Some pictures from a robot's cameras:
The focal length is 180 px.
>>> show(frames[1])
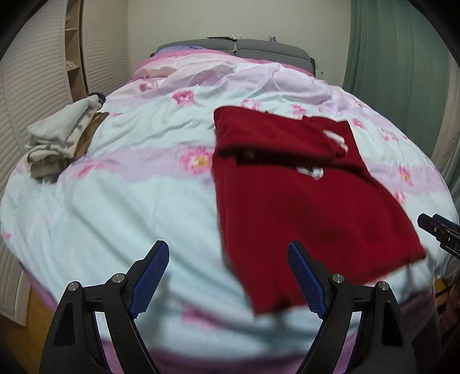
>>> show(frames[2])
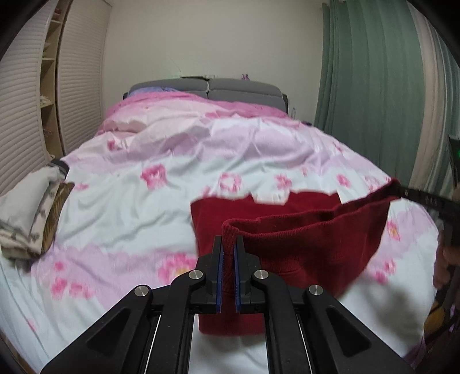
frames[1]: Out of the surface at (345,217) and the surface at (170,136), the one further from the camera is the surface at (170,136).
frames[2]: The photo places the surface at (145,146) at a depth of 48.1 cm.
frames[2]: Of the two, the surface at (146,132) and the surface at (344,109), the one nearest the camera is the surface at (146,132).
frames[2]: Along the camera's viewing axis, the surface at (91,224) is 29.1 cm out.
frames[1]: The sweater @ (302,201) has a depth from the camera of 21.5 cm.
